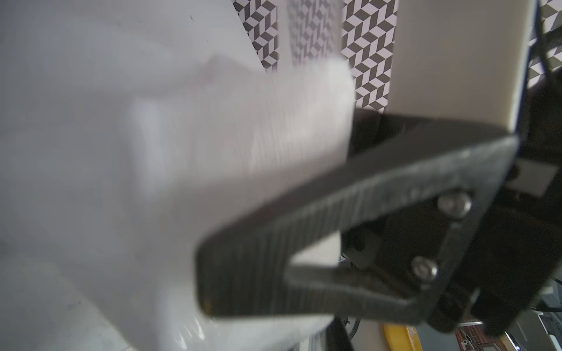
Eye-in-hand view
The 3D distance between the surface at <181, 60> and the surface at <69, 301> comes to 26.5 cm.
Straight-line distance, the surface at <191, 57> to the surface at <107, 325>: 30.1 cm.
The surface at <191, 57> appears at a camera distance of 27.9 cm.
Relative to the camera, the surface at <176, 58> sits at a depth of 25.3 cm.
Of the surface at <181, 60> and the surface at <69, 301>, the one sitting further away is the surface at <181, 60>.
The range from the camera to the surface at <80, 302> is 11.9 cm.
